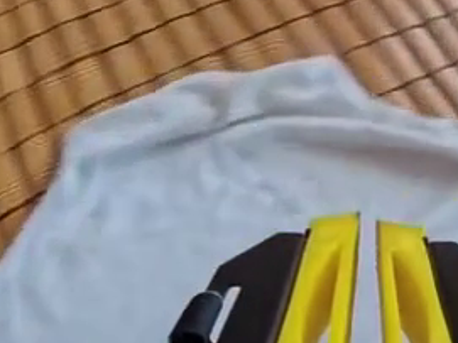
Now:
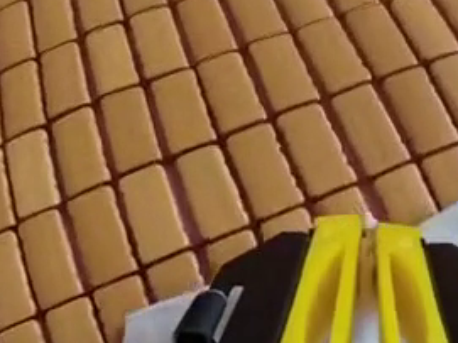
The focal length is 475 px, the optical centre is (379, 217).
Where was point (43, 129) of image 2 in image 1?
[16, 53]
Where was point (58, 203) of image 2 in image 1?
[28, 91]
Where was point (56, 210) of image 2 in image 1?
[27, 95]
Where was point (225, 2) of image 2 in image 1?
out of view
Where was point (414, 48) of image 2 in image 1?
out of view
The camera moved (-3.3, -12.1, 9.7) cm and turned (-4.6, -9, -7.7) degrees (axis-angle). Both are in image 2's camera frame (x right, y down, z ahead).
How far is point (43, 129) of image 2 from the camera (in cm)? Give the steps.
Match in image 1: (16, 53)
Lens distortion: too large to triangulate
Estimated depth: about 17.9 cm
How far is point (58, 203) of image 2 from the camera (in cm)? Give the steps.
Match in image 1: (28, 91)
Lens distortion: too large to triangulate
Estimated depth: about 17.2 cm
